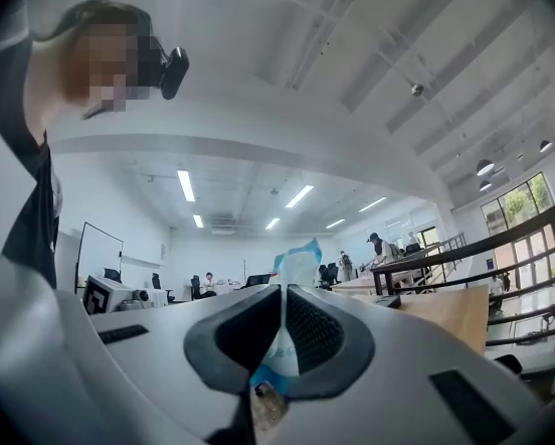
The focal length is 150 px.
**Question:** Which one's further back, point 160,127 or point 228,264?
**Answer:** Point 228,264

**Question:** What's the depth to point 235,131?
**Answer:** 123 cm

**Question:** Give the depth of point 325,193 relative to the camera.
**Answer:** 561 cm

**Question:** What's the distance to point 284,69 from the camera position?
**Answer:** 150 cm

**Question:** How far back from the lens is point 186,159?
**Answer:** 291 cm

**Question:** depth from camera for point 356,196
**Answer:** 613 cm

**Question:** From point 325,193, how far is point 160,127?
**Answer:** 545 cm

